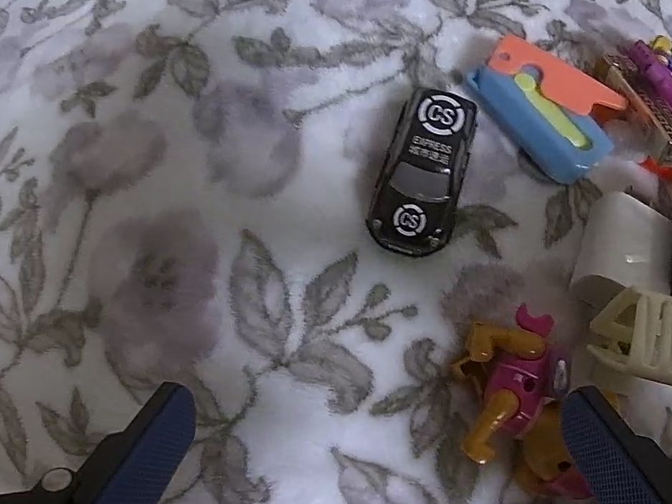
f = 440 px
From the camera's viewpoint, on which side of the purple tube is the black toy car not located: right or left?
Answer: right
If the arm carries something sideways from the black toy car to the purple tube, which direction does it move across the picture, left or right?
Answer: right
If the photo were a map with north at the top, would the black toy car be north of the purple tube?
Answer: no
